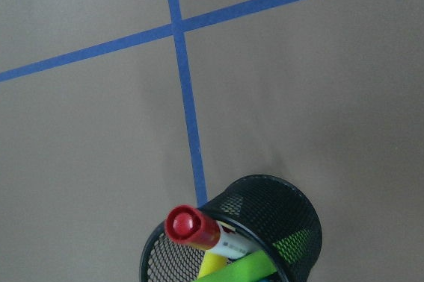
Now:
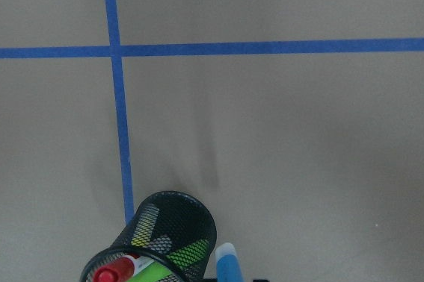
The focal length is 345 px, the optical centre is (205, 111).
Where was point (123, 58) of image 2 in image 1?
[185, 33]
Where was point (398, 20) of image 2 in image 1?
out of view
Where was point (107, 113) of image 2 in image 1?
[173, 98]
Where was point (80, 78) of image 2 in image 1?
[144, 65]
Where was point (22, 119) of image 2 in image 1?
[92, 121]
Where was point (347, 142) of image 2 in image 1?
out of view
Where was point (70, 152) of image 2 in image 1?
[138, 151]
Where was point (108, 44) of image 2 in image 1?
[169, 22]
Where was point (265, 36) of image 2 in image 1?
out of view
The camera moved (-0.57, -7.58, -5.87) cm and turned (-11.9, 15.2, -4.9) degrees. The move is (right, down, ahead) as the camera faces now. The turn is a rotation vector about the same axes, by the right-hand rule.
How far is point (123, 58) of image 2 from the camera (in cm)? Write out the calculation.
Same point in image 1: (185, 33)
Lens distortion: small
With the camera's turn undone = (185, 33) rotated by (11.9, -15.2, 4.9) degrees = (95, -60)
Disparity in y = -60 − 58 = -118 px
Pixels from centre = -60 − 111 = -171 px
Depth = (focal length × move down − pixels from centre × move ahead) ÷ disparity = (345 × (-7.58) − (-171) × (-5.87)) ÷ (-118) = (-2615.1 − 1003.77) ÷ (-118) = -3618.87 ÷ (-118) = 30.7 cm
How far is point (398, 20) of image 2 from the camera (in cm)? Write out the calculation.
Same point in image 1: out of view, so can't triangulate
Depth by eye ≈ 25.6 cm
